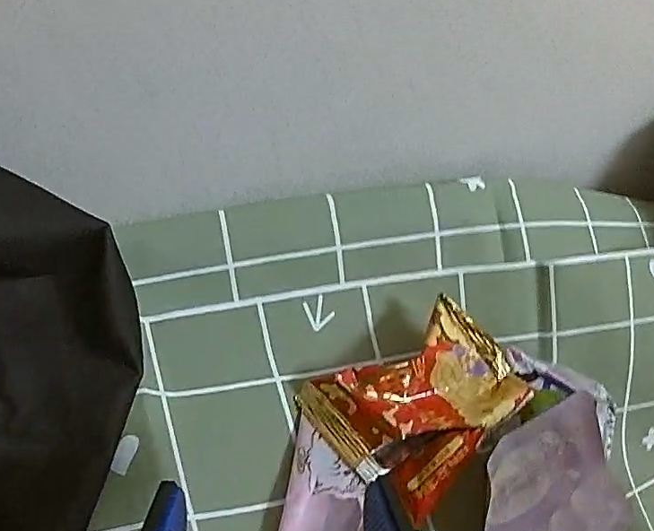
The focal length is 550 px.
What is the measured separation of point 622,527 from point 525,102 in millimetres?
198

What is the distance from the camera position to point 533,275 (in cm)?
25.3

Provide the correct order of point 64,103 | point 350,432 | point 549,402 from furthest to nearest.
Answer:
point 549,402, point 350,432, point 64,103

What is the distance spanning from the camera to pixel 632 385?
261 millimetres

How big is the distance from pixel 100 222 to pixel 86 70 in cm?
5.5

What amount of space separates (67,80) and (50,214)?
0.151 feet

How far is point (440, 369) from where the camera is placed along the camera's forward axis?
0.212m

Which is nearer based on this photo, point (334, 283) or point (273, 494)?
point (273, 494)

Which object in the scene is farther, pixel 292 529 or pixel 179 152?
pixel 179 152

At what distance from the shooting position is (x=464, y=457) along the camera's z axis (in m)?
0.197

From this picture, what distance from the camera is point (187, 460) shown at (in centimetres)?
18.3

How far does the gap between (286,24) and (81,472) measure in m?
0.167

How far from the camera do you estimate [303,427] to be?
0.205 meters

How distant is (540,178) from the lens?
28.7 cm

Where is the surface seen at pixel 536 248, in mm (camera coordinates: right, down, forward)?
(102, -11, 256)

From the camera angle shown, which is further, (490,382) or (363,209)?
(363,209)

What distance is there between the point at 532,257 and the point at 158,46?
0.188 m

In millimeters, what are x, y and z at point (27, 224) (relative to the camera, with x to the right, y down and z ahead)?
(-95, -16, 160)

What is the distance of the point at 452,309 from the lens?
0.226 meters

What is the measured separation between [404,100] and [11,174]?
0.497ft

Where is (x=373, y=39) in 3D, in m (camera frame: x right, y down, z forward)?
(0.019, -0.085, 0.194)

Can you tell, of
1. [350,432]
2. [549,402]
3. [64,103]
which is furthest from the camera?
[549,402]

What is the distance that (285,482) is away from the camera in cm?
19.2
